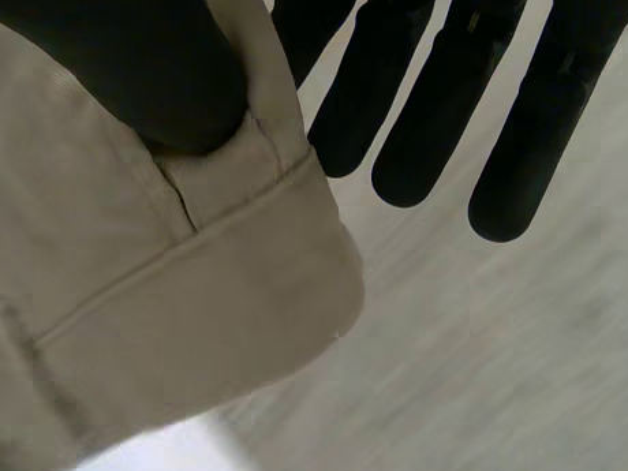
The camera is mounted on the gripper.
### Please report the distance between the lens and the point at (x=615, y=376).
499 mm

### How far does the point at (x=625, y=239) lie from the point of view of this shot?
513 mm

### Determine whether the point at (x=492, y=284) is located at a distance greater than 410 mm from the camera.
yes

